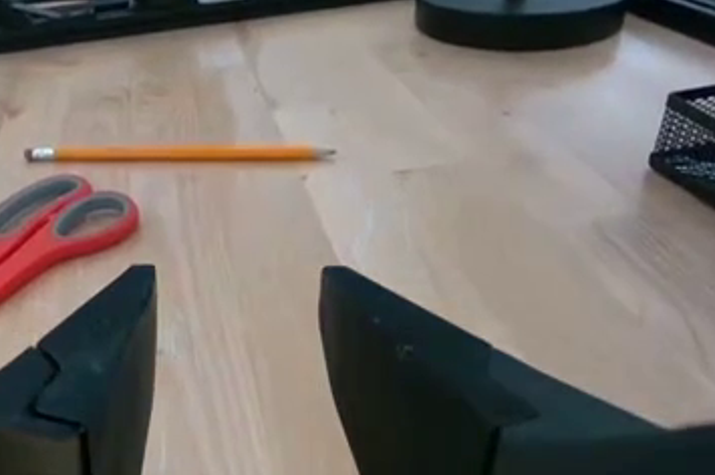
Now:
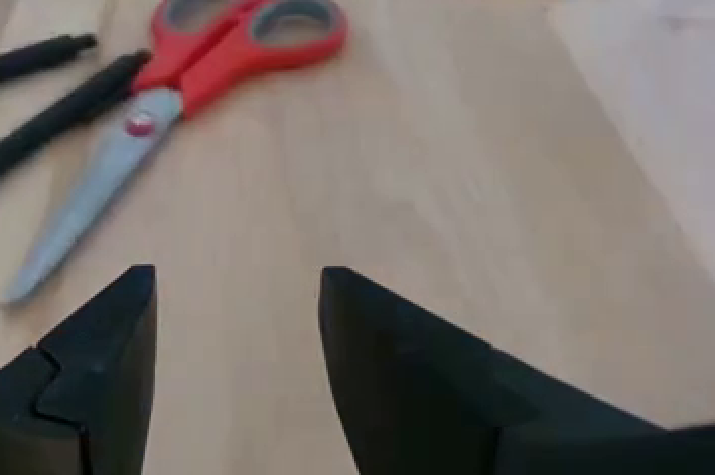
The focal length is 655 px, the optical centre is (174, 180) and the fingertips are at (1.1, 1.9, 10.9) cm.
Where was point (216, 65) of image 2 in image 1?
[22, 259]
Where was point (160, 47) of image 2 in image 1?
out of view
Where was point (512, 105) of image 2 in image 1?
[260, 259]
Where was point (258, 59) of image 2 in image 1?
[58, 249]
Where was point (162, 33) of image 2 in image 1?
out of view
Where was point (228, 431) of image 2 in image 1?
out of view
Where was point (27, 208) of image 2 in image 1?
out of view
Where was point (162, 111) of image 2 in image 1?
out of view
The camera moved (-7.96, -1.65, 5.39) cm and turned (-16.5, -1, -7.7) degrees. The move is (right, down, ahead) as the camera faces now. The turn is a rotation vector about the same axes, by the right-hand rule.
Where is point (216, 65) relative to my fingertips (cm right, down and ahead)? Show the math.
In image 1: (22, 259)
Lens distortion: small
Without the rotation = (22, 259) rotated by (16.5, 1, 7.7) degrees = (36, 49)
Disparity in x = 36 - 216 = -180 px
Pixels from centre = 36 - 174 = -138 px
Depth = (focal length * move right - pixels from centre * move ahead) / disparity = (655 * (-7.96) - (-138) * 5.39) / (-180) = (-5213.8 - (-743.82)) / (-180) = -4469.98 / (-180) = 24.8 cm
Right of the camera = (x - centre x) * depth / focal length = (216 - 174) * 24.8 / 655 = 1.6 cm
Down from the camera = (y - centre y) * depth / focal length = (65 - 180) * 24.8 / 655 = -4.4 cm
Offset = (right, down, depth) - fingertips = (1.6, -4.4, 24.8) - (1.1, 1.9, 10.9) = (0.5, -6.3, 13.9) cm
Is that point where the fingertips would close? no
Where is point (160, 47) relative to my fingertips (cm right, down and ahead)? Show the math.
In image 1: out of view, so can't triangulate
Estimated depth ≈ 25.6 cm
Right of the camera = (x - centre x) * depth / focal length = (160 - 174) * 25.6 / 655 = -0.5 cm
Down from the camera = (y - centre y) * depth / focal length = (47 - 180) * 25.6 / 655 = -5.2 cm
Offset = (right, down, depth) - fingertips = (-0.5, -5.2, 25.6) - (1.1, 1.9, 10.9) = (-1.6, -7.1, 14.7) cm
Is that point where the fingertips would close? no
